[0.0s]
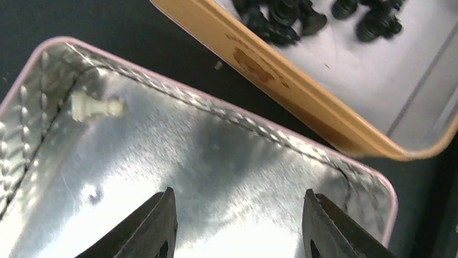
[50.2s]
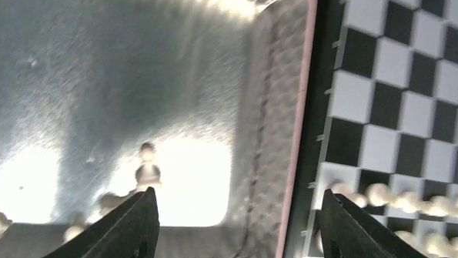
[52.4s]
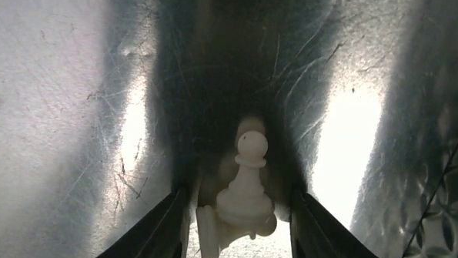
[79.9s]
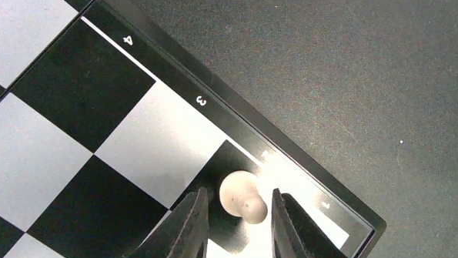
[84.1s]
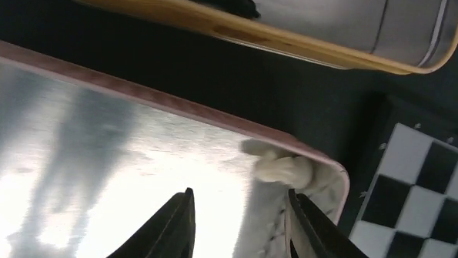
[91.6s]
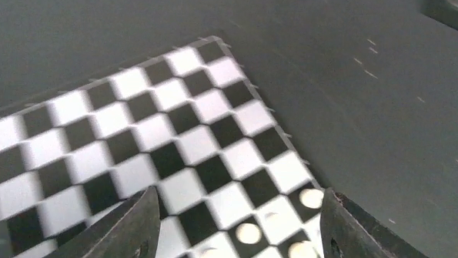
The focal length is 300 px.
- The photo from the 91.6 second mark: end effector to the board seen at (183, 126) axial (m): 0.187
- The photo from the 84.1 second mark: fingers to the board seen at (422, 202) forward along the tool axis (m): 0.082
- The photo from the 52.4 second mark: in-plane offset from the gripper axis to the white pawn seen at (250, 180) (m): right: 0.003, up: 0.013
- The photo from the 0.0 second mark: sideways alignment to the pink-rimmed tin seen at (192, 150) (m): left: 0.028
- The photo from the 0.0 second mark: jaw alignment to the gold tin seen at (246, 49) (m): right: 0.002, up: 0.031
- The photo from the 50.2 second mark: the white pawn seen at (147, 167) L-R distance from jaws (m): left: 0.055
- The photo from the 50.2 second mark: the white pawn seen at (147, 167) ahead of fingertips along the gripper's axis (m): 0.070
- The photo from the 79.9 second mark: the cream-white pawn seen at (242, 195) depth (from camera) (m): 0.101
